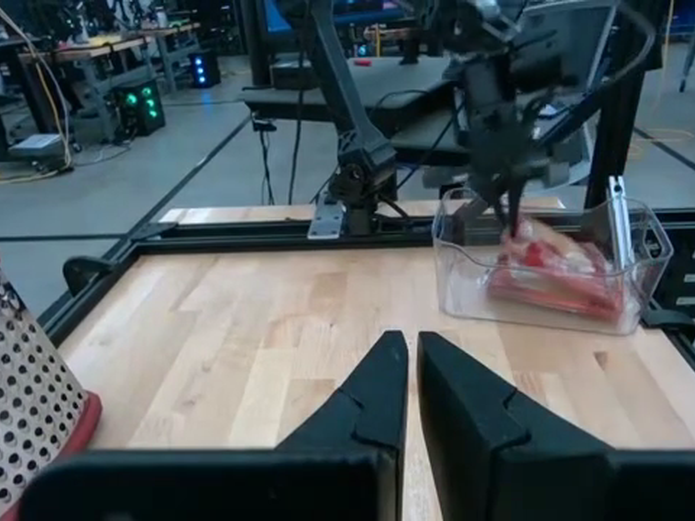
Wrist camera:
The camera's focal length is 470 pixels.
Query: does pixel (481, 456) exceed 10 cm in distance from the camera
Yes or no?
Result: no
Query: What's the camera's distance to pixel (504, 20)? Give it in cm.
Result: Looks like 49.5 cm.
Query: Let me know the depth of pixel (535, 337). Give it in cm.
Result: I'd say 52.7 cm.
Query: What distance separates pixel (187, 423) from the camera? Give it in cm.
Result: It's roughly 46.2 cm from the lens.
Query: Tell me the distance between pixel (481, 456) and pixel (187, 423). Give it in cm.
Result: About 45.6 cm.
